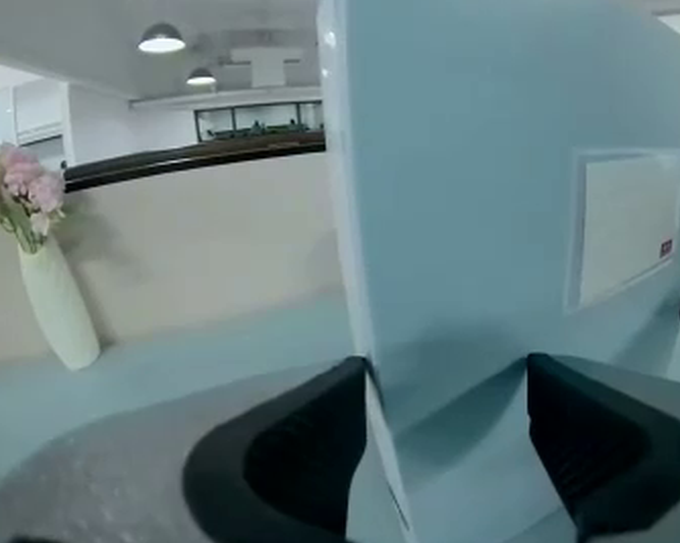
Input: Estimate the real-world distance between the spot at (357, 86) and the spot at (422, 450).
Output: 11.0 cm
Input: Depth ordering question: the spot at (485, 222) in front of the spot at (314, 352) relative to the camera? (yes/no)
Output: yes
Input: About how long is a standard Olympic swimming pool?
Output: A standard Olympic swimming pool is 50 metres long.
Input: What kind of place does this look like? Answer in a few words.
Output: An indoor room, possibly an office
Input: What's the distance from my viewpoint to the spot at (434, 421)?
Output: 9.3 cm
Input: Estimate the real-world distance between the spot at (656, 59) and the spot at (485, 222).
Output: 10.0 cm
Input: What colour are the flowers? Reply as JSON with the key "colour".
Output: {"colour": "pink"}
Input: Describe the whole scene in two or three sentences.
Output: Two dark gripper fingers reach in from the bottom of the view, in front of a large pale blue panel with a whitish rectangle on it. To the left, a tall pale vase of flowers stands in front of a beige partition. Behind the partition is a room with white walls and ceiling lamps.
